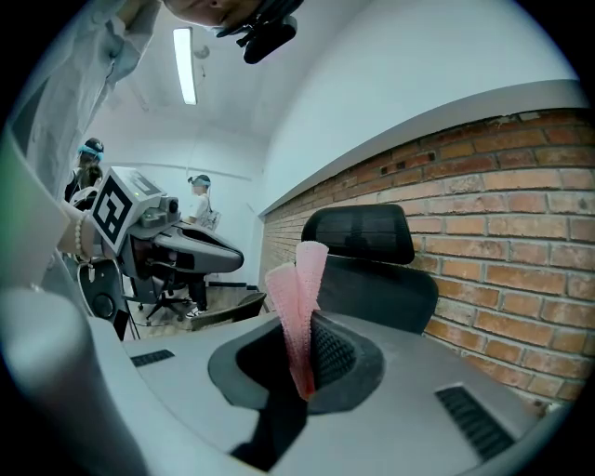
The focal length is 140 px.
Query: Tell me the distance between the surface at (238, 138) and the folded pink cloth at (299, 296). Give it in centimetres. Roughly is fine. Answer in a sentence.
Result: The Euclidean distance from the surface at (238, 138) to the folded pink cloth at (299, 296) measures 363 centimetres.
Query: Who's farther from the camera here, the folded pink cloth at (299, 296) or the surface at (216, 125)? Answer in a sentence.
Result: Between the folded pink cloth at (299, 296) and the surface at (216, 125), the object deeper in the scene is the surface at (216, 125).
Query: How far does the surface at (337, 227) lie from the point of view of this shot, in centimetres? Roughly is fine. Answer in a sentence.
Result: The camera is separated from the surface at (337, 227) by 48 centimetres.
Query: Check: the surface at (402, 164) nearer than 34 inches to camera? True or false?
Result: True.
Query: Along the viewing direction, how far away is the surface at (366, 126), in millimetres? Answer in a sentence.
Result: Measured from the camera, the surface at (366, 126) is 457 millimetres away.
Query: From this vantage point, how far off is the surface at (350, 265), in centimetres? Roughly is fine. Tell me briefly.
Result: The surface at (350, 265) sits 54 centimetres from the camera.
